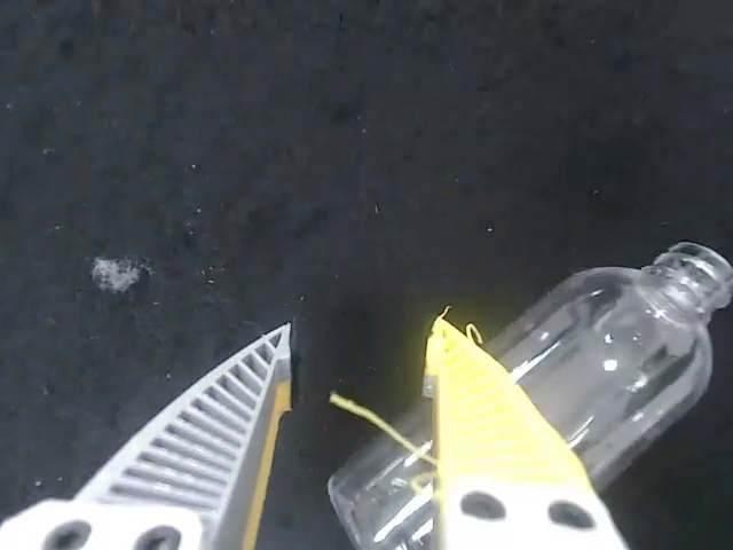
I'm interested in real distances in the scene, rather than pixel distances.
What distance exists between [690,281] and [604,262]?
0.035m

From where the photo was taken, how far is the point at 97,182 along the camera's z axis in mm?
154

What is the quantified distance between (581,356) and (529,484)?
0.142 feet

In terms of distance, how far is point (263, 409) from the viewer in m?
0.102

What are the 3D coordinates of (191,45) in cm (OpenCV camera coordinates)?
(-4.9, -6.9, 16.0)

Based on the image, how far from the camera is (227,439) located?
9.2 centimetres

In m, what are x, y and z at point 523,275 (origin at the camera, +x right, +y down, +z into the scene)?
(0.051, 0.002, 0.155)

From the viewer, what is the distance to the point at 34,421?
0.473 feet

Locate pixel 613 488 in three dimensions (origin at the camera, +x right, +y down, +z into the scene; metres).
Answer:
(0.074, 0.062, 0.149)

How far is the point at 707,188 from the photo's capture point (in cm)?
15.9

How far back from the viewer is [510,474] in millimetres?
81

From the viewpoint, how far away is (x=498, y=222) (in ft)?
0.513

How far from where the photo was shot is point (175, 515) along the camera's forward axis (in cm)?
7.2

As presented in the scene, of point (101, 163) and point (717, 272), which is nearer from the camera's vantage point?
point (717, 272)

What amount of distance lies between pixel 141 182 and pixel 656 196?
155mm

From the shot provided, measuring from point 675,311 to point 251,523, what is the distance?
10.0cm

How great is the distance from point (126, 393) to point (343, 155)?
0.304 ft

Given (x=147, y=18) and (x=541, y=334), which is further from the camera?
(x=147, y=18)

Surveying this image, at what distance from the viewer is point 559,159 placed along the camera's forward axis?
0.160 m

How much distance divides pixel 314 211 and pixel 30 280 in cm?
8.3
